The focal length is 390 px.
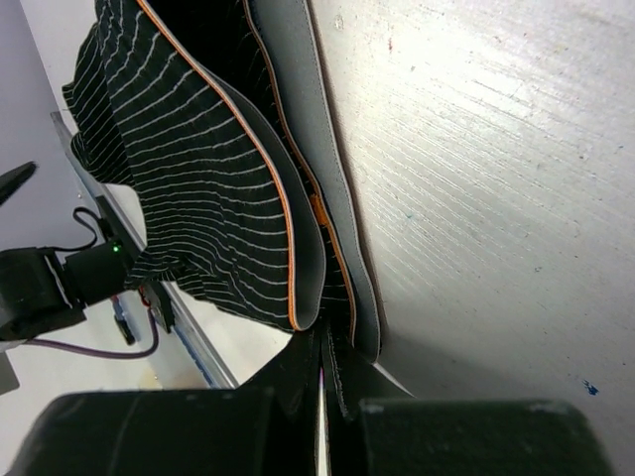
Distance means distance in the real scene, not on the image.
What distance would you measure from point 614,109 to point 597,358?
48 mm

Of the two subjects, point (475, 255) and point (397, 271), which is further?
point (397, 271)

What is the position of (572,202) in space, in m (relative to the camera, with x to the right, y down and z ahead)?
(0.045, -0.007, 0.070)

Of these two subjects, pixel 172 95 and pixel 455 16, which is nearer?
pixel 455 16

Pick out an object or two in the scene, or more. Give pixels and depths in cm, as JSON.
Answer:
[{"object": "striped brief", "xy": [189, 169], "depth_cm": 16.1}]

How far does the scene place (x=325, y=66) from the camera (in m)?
0.105

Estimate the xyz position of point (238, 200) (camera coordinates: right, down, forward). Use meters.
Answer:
(-0.030, -0.015, 0.136)

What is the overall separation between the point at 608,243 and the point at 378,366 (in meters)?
0.090

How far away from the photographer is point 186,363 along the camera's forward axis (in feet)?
1.514

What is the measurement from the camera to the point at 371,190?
109 millimetres

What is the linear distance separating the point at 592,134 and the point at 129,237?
0.468 metres

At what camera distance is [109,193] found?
1.542 ft

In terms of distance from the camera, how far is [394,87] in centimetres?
9.0

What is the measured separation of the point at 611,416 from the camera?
0.259 ft

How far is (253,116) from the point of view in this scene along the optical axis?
0.369 feet

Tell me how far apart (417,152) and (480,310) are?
0.136ft

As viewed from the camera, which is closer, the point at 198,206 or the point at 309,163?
the point at 309,163

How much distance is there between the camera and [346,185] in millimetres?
115
